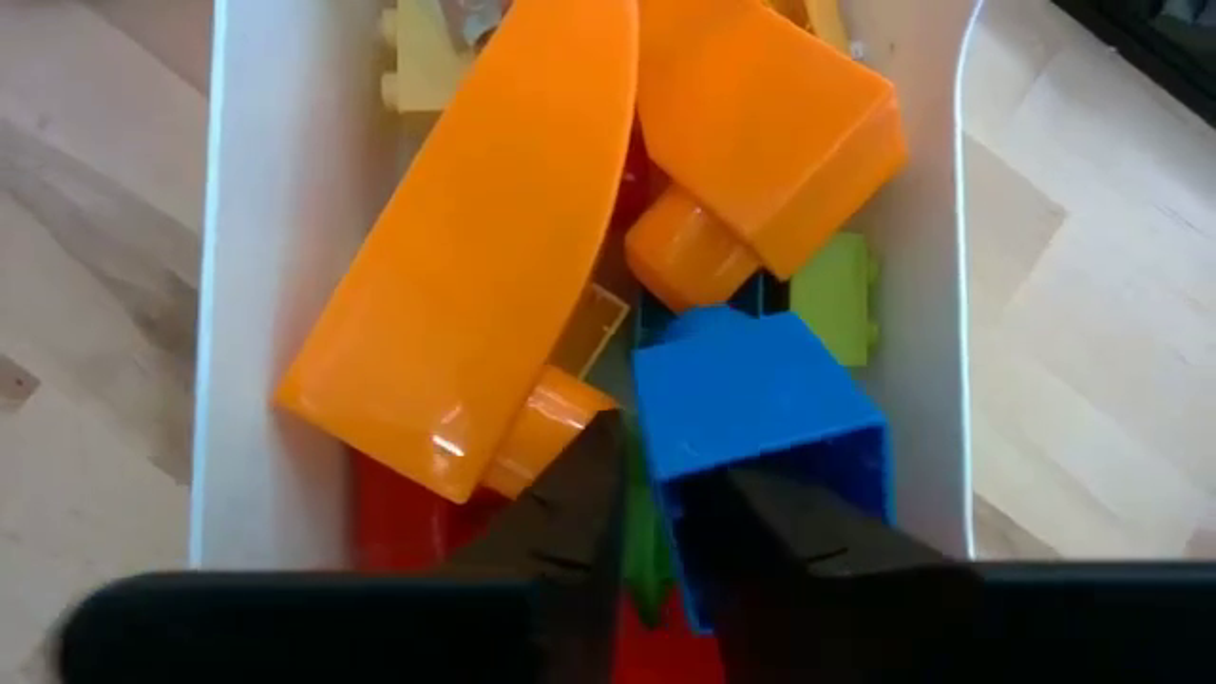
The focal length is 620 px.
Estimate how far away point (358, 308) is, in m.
0.109
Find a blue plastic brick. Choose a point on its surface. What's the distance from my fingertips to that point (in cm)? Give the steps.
Where the fingertips would meet: at (664, 445), depth ~ 10.9 cm
Blue plastic brick: at (749, 398), depth ~ 8.8 cm
Ahead = object depth - fingertip depth = 8.8 - 10.9 = -2.1 cm
Right of the fingertips ~ 1.0 cm
Down from the fingertips ~ -1.0 cm
Total distance = sqrt(ahead**2 + right**2 + down**2) = sqrt((-2.1)**2 + 1.0**2 + (-1.0)**2) = 2.5 cm
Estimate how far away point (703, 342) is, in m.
0.105
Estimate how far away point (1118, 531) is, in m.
0.185
